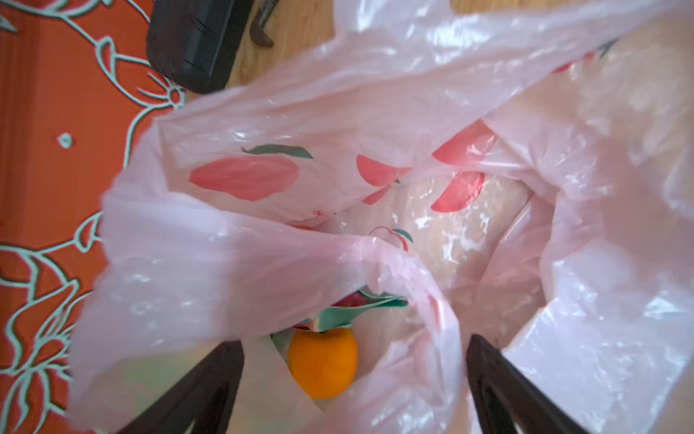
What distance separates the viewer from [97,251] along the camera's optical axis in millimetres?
410

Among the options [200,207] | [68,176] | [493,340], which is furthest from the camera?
[68,176]

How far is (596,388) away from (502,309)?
0.092 metres

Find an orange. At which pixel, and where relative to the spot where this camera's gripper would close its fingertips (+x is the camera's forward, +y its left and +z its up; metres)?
(322,366), offset (0.140, 0.028, -0.091)

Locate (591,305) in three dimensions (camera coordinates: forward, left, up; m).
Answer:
(0.133, -0.131, -0.050)

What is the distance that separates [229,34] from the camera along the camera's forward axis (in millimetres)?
365

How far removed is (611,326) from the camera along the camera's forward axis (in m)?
0.128

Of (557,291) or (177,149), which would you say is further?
(557,291)

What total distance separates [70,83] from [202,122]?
0.448 m

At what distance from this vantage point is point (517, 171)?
0.207 m

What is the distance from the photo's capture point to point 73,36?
350mm

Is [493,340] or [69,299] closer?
[493,340]

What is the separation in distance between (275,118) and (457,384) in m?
0.128

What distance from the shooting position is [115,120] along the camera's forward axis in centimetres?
40.4

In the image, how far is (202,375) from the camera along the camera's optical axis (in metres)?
0.072

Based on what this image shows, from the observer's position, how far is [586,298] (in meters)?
0.134

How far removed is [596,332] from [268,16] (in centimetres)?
47.6

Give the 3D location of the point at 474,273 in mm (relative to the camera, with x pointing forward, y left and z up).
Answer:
(234, -117, -58)
